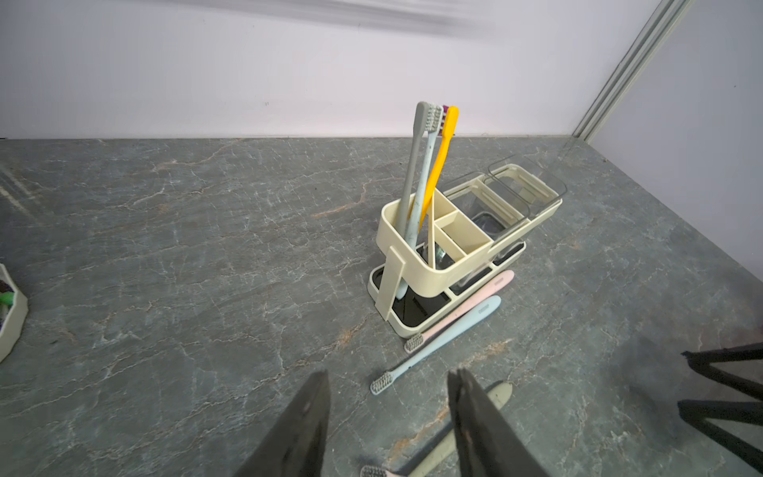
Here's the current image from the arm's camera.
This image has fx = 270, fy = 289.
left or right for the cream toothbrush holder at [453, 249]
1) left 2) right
2)
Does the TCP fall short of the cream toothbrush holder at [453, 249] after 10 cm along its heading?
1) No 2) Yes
2)
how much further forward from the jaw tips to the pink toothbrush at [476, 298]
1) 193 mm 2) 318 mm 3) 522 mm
1)
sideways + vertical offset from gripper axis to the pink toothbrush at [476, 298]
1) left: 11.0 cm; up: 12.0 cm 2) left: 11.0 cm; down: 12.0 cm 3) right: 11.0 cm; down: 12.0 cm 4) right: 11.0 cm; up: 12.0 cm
3)
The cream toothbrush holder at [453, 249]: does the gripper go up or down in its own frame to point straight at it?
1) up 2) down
2)
